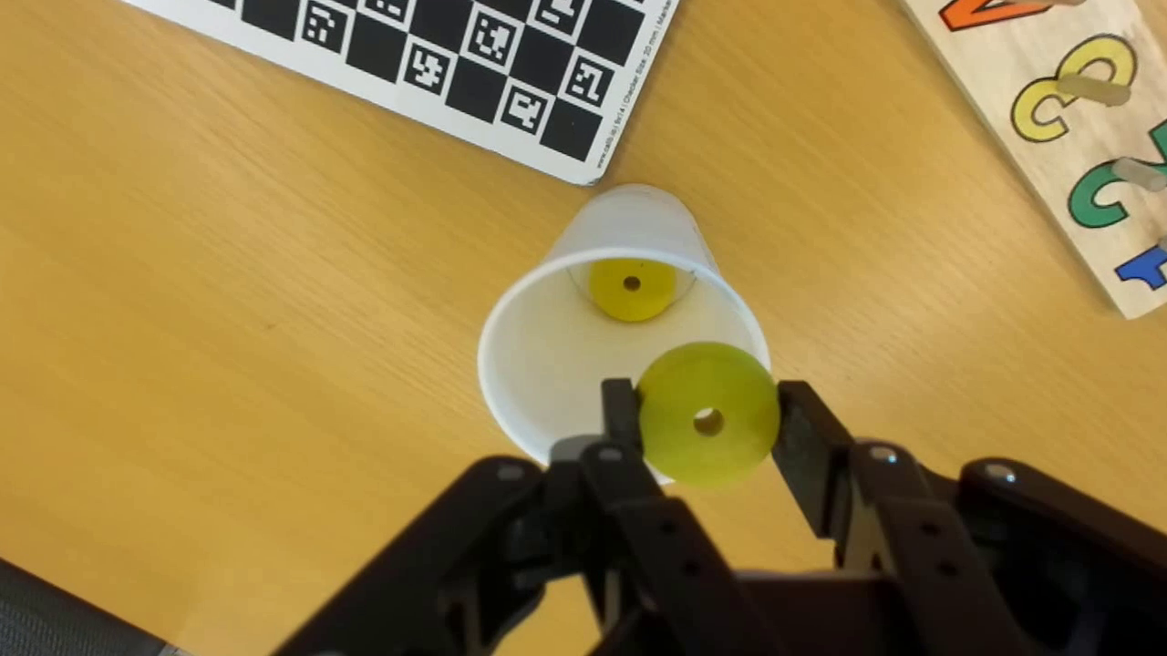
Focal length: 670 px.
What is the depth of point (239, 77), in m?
0.28
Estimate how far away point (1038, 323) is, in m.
0.30
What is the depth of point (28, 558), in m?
0.46
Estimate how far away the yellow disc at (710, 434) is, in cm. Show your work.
True size: about 3.4 cm
Edge pixels: (704, 343), (714, 484)
Apparent size = sqrt((714 - 704)^2 + (484 - 343)^2) = 141 px
Depth = focal length * true size / apparent size = 670 * 3.4 / 141 = 16.2 cm
